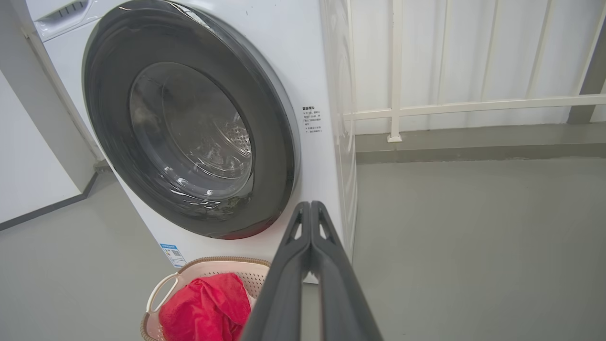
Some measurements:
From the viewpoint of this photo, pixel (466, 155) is 1.10 m away.
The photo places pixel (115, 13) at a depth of 0.35 m.
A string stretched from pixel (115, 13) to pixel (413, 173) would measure 1.11 m.
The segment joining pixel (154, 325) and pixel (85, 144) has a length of 1.58 m.
